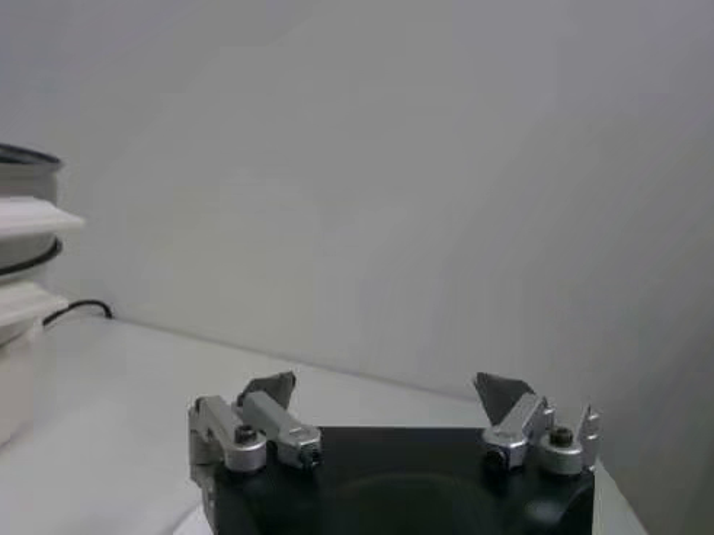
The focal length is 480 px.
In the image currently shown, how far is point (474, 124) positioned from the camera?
541 millimetres

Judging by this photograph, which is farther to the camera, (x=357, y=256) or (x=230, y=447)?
(x=357, y=256)

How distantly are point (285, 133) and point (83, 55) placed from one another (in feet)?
0.91

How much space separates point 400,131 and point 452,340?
0.853ft

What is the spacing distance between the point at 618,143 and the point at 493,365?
29.1 centimetres

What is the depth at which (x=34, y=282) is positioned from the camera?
34.8 cm

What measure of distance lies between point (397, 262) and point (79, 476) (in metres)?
0.38

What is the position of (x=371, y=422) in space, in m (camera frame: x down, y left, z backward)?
(0.161, -0.015, -0.499)

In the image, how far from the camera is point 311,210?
1.947ft

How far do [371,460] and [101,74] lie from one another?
0.64 m

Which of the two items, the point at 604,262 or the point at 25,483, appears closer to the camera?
the point at 25,483

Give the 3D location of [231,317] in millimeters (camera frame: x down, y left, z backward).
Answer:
(66, 165, -640)

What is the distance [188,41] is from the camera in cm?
58.4

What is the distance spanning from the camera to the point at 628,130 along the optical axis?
0.51 meters

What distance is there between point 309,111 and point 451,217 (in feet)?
0.69

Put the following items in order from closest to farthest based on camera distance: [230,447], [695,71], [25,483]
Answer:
[230,447]
[25,483]
[695,71]

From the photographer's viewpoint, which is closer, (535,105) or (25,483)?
(25,483)

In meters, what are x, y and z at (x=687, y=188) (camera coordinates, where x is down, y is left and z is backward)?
(-0.086, -0.358, -0.514)

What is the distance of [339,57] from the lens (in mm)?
554

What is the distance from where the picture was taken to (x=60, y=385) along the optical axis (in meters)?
0.47

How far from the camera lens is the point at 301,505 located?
0.418ft

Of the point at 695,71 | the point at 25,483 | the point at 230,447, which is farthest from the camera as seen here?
the point at 695,71

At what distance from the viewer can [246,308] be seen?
634mm
